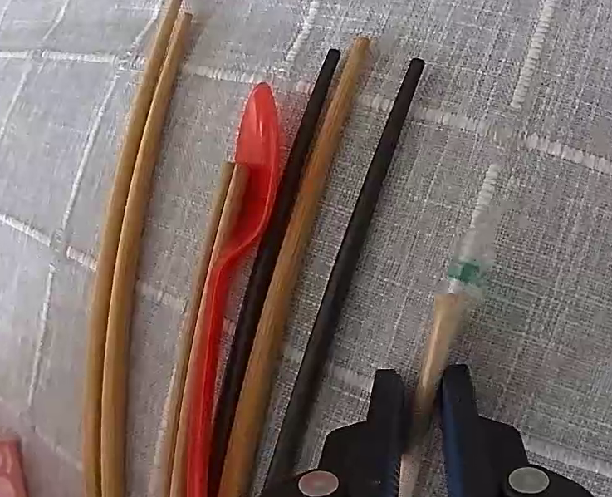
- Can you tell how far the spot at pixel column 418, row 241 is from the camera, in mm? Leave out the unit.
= 127
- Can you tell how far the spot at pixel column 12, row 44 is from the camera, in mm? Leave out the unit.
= 221
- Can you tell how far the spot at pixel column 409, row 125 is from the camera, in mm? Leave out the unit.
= 132
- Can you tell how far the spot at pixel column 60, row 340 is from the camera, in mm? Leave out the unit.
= 174
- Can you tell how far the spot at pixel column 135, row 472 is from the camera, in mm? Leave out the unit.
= 154
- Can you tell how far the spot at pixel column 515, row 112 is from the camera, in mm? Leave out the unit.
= 121
